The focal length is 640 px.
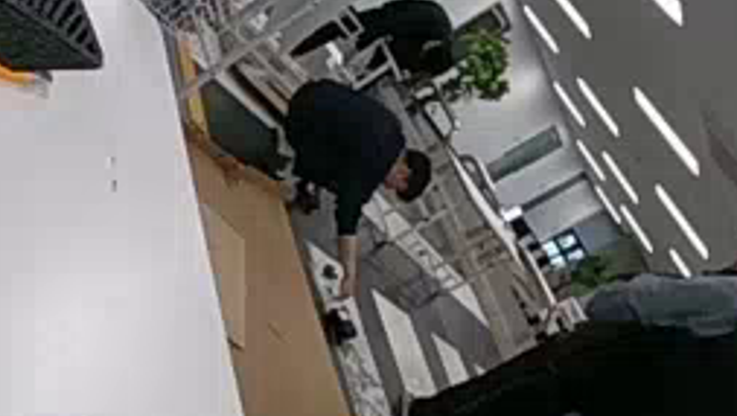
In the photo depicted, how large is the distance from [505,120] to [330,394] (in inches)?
191.73

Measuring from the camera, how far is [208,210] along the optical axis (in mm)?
2395

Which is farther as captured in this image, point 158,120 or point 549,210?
point 549,210

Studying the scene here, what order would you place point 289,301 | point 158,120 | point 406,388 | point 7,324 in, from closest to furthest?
1. point 7,324
2. point 158,120
3. point 289,301
4. point 406,388

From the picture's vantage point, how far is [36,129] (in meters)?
0.57

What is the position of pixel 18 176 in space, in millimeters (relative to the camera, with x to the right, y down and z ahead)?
(-293, -27, 516)

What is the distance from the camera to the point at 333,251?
3.63 m

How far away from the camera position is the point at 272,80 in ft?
13.55

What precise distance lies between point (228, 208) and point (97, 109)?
6.240ft

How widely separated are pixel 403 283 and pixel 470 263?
1.66 m

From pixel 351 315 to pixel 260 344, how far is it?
1.16 m

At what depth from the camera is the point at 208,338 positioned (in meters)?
0.64

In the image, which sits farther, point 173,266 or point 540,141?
point 540,141

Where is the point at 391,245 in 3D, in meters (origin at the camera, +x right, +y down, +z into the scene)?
(0.175, 0.299, 4.943)

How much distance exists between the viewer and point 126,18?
877 mm

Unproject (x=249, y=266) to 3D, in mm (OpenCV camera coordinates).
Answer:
(-467, 228, 2439)

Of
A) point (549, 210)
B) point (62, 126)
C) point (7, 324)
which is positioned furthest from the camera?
point (549, 210)

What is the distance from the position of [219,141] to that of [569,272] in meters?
4.62

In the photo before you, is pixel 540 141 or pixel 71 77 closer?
pixel 71 77

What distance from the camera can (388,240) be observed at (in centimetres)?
483.6

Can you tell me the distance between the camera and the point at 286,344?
2364mm

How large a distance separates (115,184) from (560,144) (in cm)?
650.4

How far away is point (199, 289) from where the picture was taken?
0.67 m
